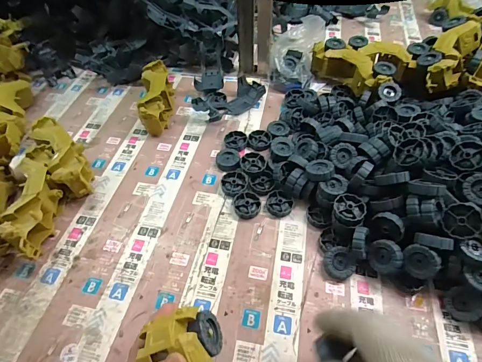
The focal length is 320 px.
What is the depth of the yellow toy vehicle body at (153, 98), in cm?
59.0
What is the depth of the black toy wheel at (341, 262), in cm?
39.9
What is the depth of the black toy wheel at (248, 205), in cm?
45.7
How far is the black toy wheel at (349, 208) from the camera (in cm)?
40.7
